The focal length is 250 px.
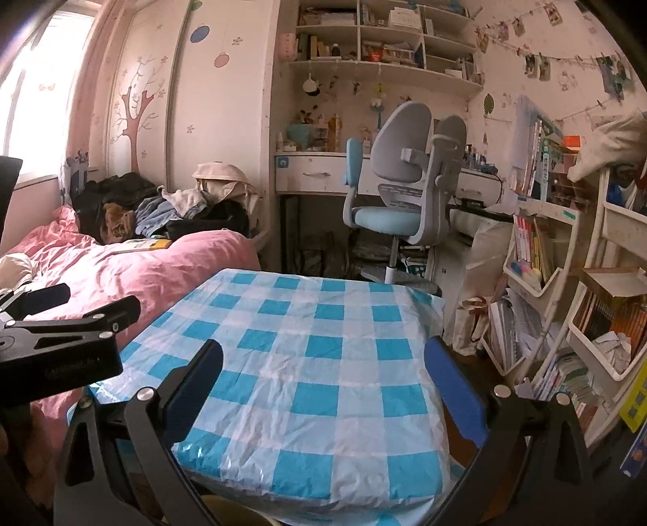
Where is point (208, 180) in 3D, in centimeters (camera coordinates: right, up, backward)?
(-56.5, 45.3, -107.9)

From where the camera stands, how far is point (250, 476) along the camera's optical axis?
0.178m

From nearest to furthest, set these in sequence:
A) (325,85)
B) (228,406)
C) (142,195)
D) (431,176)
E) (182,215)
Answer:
(228,406), (431,176), (182,215), (142,195), (325,85)

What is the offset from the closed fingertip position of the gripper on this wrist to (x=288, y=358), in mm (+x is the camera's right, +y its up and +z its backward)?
(-55, -96, -234)

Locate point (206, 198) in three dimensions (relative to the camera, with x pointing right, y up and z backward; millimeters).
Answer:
(-525, 330, -1003)

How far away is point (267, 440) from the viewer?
0.224 m

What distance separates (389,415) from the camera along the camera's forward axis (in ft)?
0.852

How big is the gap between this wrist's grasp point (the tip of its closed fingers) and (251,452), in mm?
190

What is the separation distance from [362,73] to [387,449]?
1.773 metres

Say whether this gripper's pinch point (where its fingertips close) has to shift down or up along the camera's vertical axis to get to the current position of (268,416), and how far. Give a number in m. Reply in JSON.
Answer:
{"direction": "down", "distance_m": 0.137}

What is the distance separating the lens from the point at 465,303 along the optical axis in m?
0.909

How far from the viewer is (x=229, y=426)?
234 mm

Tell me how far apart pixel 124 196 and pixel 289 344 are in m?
1.301

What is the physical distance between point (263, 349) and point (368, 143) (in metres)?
1.417

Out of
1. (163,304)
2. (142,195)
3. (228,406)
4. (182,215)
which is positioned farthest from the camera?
(142,195)

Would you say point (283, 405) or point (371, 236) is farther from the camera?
point (371, 236)

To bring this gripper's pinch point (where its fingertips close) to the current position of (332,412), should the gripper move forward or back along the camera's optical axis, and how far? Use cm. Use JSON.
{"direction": "forward", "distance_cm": 13.9}

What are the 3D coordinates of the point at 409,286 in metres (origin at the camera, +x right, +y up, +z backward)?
(0.420, -0.069, -1.165)

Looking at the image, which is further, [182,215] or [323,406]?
[182,215]

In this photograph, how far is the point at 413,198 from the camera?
0.835 m

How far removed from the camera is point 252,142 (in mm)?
1089

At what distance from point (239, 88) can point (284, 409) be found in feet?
4.527

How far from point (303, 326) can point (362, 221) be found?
2.002 feet

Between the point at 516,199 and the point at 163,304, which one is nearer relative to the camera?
the point at 163,304

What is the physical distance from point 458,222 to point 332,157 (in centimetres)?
68.8

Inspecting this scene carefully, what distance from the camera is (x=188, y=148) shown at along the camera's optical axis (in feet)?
3.680

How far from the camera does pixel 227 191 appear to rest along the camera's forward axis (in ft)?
3.463
